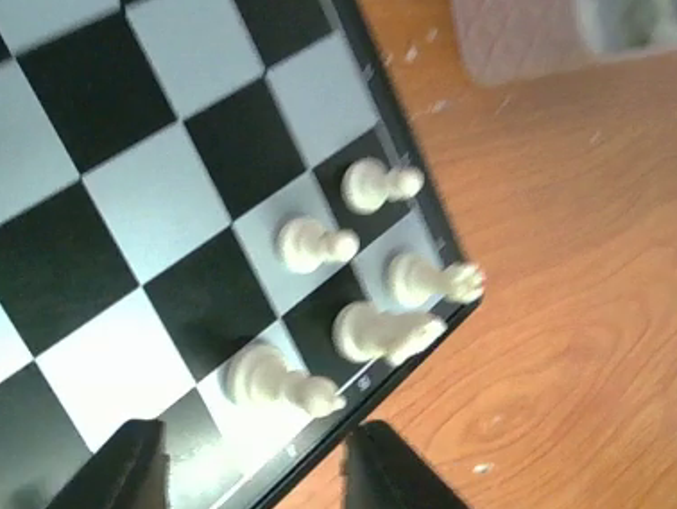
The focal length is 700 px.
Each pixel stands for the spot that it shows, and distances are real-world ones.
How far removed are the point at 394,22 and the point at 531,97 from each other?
0.080m

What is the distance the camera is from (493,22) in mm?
257

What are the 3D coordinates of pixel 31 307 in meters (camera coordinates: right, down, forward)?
(-0.072, 0.013, 0.157)

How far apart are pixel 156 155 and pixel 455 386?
0.509 ft

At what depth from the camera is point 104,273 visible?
0.169 m

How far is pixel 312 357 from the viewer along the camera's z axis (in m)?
0.212

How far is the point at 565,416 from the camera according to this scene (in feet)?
1.056

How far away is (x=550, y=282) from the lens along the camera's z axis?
0.313 metres

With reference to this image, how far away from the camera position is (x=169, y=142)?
179mm

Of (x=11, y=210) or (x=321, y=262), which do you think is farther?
(x=321, y=262)

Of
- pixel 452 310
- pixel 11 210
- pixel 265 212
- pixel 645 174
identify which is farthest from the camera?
pixel 645 174

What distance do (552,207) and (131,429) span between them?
25.9 centimetres

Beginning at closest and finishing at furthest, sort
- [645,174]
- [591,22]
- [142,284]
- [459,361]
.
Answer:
[142,284] → [459,361] → [591,22] → [645,174]

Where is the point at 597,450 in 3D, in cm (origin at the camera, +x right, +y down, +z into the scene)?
(11.5, 8.8, 33.8)

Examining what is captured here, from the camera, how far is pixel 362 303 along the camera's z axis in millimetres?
219

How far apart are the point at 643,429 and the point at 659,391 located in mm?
22

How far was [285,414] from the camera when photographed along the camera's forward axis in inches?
8.12

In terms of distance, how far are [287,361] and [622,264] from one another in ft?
0.679

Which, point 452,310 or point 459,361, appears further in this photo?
point 459,361

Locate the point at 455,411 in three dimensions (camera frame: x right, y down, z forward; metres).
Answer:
(0.043, 0.059, 0.278)

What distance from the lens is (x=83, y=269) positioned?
0.542ft

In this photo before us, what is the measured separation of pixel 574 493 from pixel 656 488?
0.225ft

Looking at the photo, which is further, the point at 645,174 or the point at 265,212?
the point at 645,174
